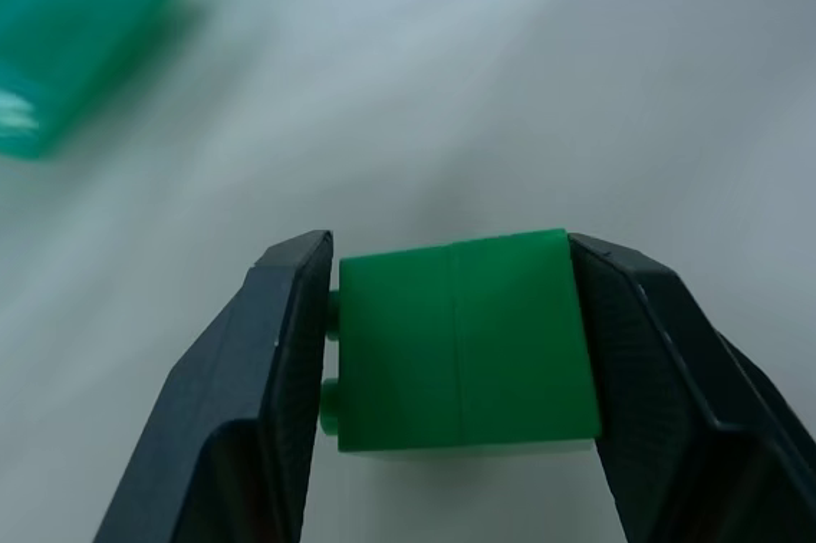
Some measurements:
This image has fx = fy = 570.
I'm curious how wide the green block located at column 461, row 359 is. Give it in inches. ~1.4 in
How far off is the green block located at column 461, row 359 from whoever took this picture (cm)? ~8.3 cm
